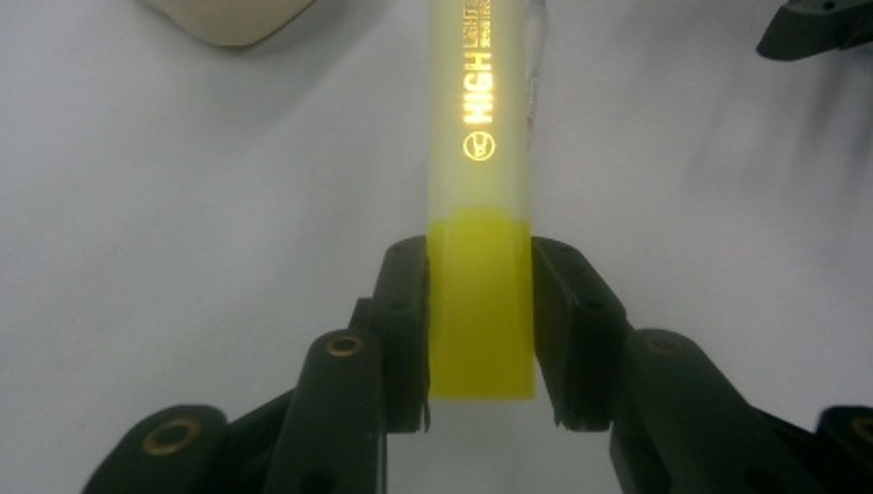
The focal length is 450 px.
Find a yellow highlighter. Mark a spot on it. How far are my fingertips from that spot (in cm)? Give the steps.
Where the fingertips would meet: pixel (474, 276), depth ≈ 11.4 cm
Yellow highlighter: pixel (480, 227), depth ≈ 8.5 cm
Forward = object depth − fingertip depth = 8.5 − 11.4 = -2.9 cm
Right of the fingertips ≈ -0.1 cm
Down from the fingertips ≈ -1.1 cm
Straight-line distance = √(forward² + right² + down²) = √((-2.9)² + (-0.1)² + (-1.1)²) = 3.1 cm
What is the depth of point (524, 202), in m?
0.089
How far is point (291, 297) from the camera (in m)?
0.151
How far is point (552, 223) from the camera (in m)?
0.175
